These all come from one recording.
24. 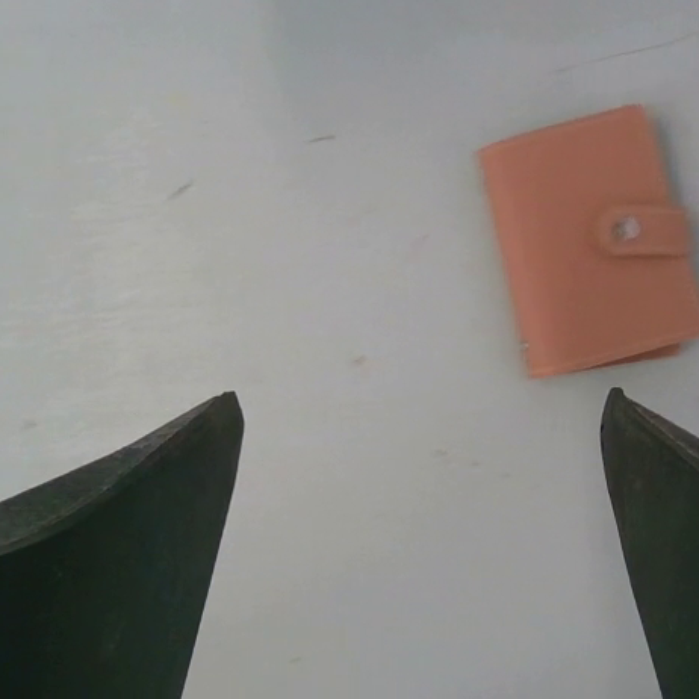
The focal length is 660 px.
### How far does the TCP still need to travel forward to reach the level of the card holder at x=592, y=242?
0.126 meters

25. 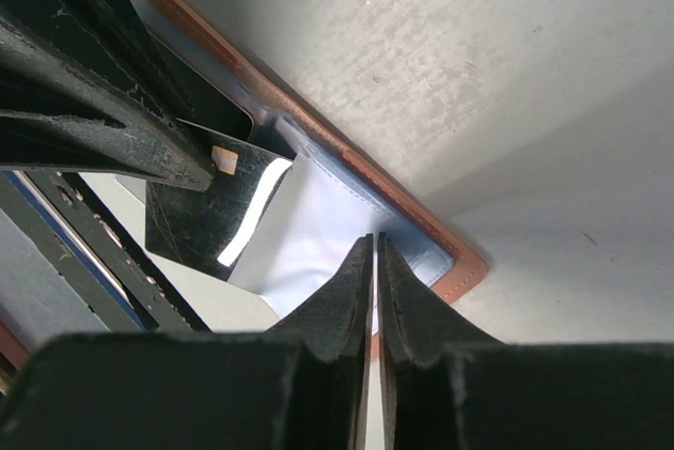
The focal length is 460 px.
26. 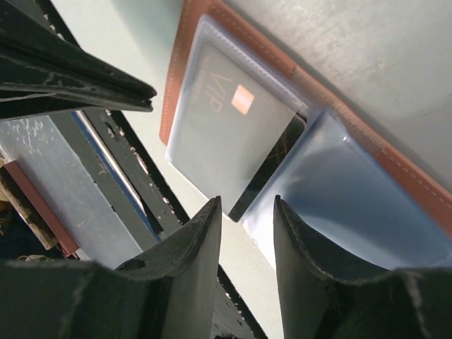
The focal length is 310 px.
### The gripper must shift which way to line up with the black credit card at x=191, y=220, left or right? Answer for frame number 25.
left

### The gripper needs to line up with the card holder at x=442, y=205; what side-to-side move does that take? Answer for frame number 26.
0.069 meters to the right

